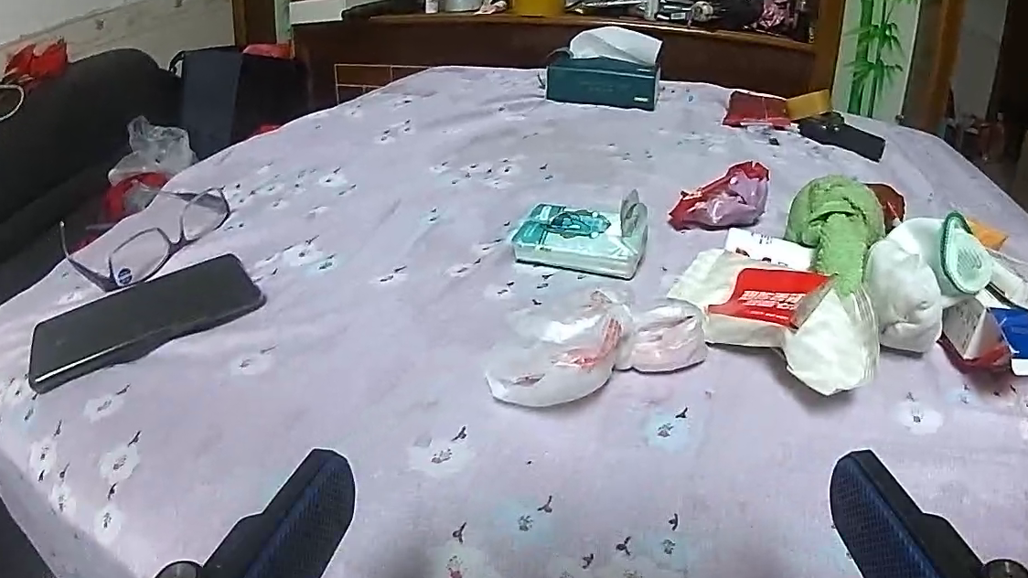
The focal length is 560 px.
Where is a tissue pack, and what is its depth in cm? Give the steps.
Pixel: (580, 237)
Edges: (520, 220), (647, 238)
Size in the image = √((647 − 520)² + (238 − 220)²) = 128 px
True size ≈ 8.1 cm
Distance = focal length × true size ÷ size in the image = 560 × 8.1 ÷ 128 = 35.4 cm
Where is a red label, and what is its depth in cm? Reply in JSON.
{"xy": [767, 305], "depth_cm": 26.6}
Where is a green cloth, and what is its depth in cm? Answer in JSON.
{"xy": [836, 232], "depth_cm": 30.0}
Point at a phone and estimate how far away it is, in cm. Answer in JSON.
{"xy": [145, 319], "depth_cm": 25.5}
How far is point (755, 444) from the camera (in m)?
0.23
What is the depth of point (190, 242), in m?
0.35
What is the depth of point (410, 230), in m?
0.38
